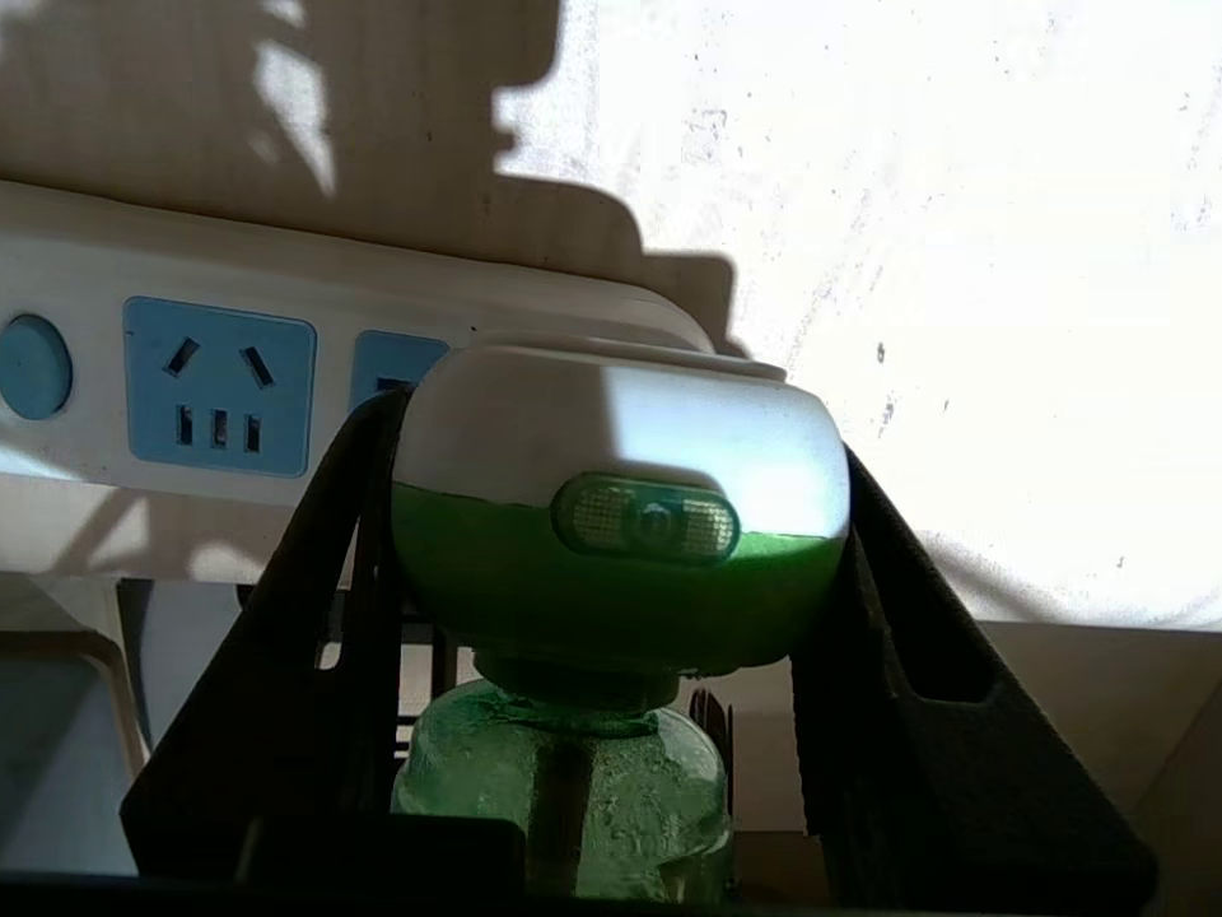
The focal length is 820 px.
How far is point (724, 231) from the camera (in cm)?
18.0
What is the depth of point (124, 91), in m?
0.15
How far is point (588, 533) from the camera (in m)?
0.09
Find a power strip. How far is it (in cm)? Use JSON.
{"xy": [79, 339], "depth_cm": 15.0}
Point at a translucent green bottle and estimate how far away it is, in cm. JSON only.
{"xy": [605, 778], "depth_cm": 9.7}
